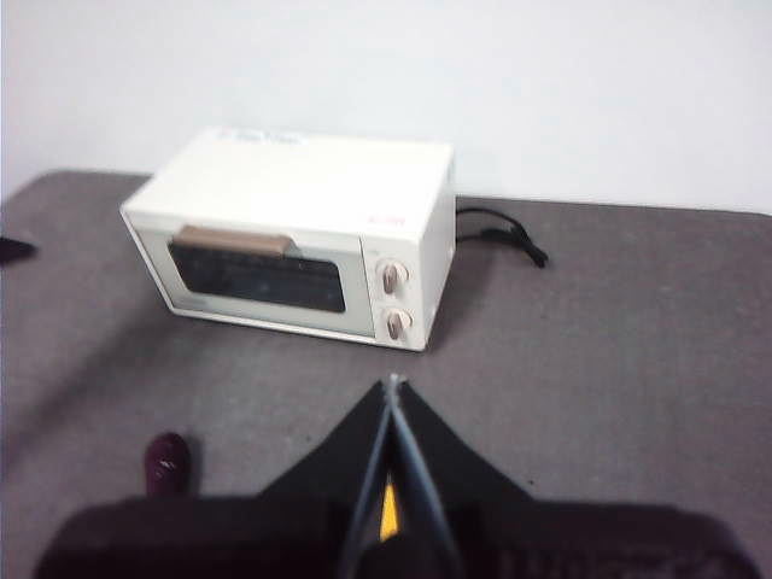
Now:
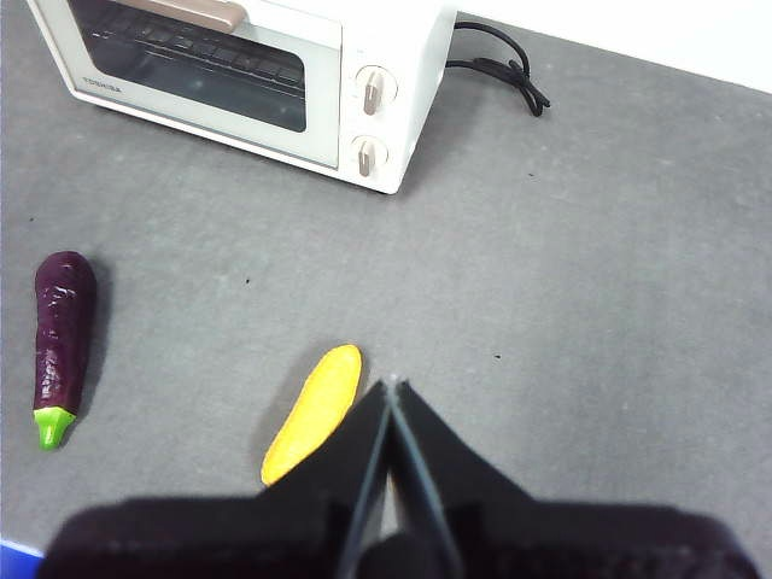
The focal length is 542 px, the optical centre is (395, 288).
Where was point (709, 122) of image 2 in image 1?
[701, 247]
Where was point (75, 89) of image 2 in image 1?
[173, 307]
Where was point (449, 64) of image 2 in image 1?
[459, 239]
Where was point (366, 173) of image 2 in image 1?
[396, 337]
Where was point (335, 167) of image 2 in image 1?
[372, 335]
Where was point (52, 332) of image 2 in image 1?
hidden
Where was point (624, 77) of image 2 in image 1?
[615, 223]
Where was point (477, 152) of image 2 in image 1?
[492, 305]
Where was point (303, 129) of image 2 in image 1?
[344, 311]
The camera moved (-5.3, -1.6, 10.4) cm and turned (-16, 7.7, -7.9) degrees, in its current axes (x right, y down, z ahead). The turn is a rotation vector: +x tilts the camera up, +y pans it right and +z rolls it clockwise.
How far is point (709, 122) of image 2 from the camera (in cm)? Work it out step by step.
Same point in image 1: (701, 247)
Lens distortion: small
With the camera's turn undone = (701, 247) rotated by (16, -7.7, 7.9) degrees = (636, 134)
Shift in x = 636 - 709 = -73 px
Pixels from centre = 636 - 395 = 241 px
Depth = (focal length · move right - pixels from centre · move ahead) / shift = (542 · (-5.3) - 241 · 10.4) / (-73) = (-2872.6 - 2506.4) / (-73) = -5379 / (-73) = 73.7 cm
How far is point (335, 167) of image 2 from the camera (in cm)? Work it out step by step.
Same point in image 1: (372, 335)
Lens distortion: small
With the camera's turn undone = (372, 335) rotated by (16, -7.7, 7.9) degrees = (301, 173)
Shift in x = 301 - 335 = -34 px
Pixels from centre = 301 - 395 = -94 px
Depth = (focal length · move right - pixels from centre · move ahead) / shift = (542 · (-5.3) - (-94) · 10.4) / (-34) = (-2872.6 - (-977.6)) / (-34) = -1895 / (-34) = 55.7 cm
